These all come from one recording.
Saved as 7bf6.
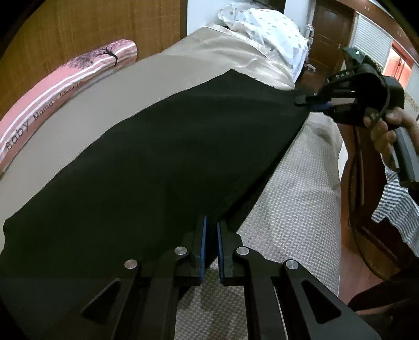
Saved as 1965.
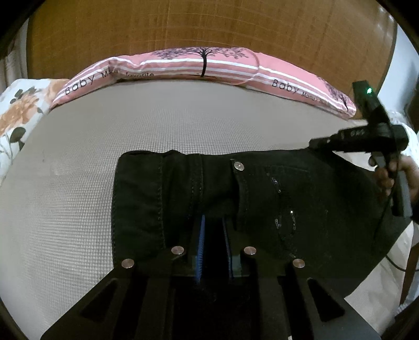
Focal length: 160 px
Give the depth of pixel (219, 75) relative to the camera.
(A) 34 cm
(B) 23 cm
(A) 34 cm
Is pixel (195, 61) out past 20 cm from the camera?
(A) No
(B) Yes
(B) Yes
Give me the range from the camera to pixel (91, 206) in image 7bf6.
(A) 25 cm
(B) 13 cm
(B) 13 cm
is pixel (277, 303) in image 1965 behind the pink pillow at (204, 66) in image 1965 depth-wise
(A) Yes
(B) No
(B) No
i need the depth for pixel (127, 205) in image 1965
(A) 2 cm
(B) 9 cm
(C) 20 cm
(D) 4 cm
(B) 9 cm
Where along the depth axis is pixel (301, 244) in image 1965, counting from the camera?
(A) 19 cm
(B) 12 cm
(B) 12 cm
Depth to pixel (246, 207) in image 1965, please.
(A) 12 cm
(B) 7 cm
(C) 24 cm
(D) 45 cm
(A) 12 cm
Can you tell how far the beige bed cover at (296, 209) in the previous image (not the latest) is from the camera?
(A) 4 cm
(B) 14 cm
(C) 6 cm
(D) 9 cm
(B) 14 cm
